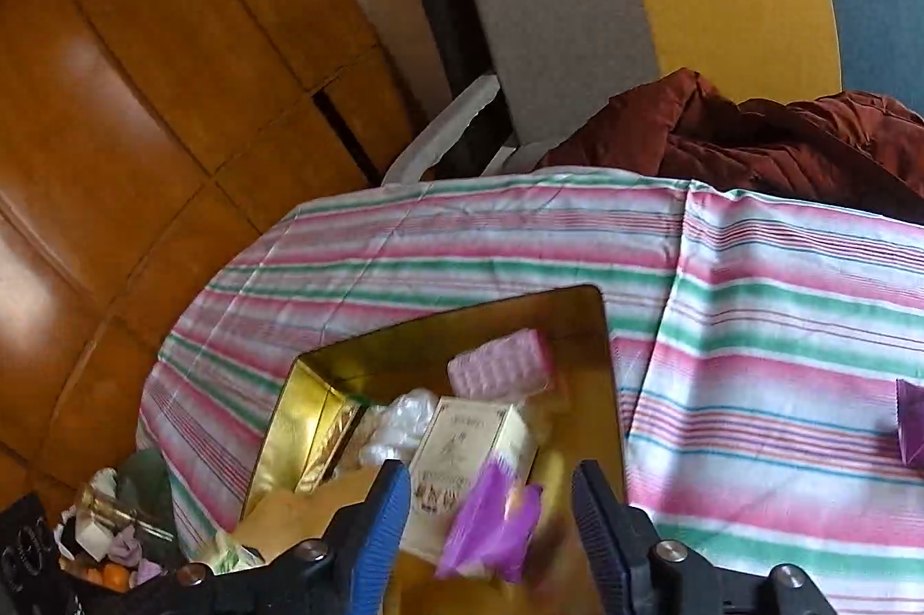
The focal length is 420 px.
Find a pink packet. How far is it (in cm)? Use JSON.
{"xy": [500, 362], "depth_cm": 27.9}
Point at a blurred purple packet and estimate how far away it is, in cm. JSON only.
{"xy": [493, 527], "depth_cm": 20.8}
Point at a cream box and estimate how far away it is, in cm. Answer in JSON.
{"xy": [466, 462], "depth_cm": 22.5}
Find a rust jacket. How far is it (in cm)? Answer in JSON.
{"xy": [808, 147], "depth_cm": 32.0}
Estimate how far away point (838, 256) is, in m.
0.25
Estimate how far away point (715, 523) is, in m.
0.20
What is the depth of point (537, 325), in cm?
29.8
